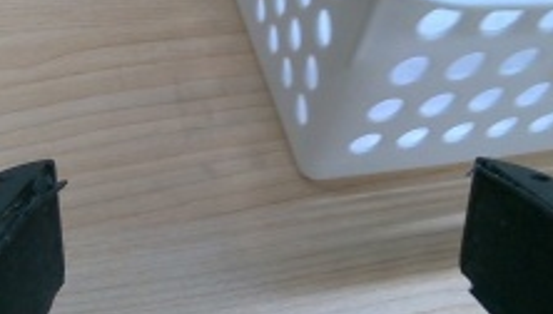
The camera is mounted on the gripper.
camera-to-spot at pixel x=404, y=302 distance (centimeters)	15.5
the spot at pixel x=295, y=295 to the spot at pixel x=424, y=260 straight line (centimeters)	4.1
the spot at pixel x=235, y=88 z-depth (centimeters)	19.1
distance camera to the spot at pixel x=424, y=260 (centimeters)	16.5
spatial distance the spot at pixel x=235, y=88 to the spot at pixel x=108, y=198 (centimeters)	6.2
